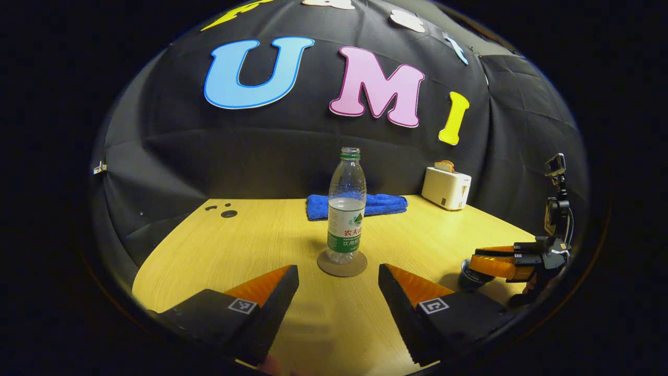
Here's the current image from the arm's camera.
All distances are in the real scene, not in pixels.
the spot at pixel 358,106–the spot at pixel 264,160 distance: 0.37 metres
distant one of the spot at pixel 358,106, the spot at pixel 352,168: the spot at pixel 358,106
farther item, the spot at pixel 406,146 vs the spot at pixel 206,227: the spot at pixel 406,146
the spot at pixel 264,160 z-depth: 0.51 metres
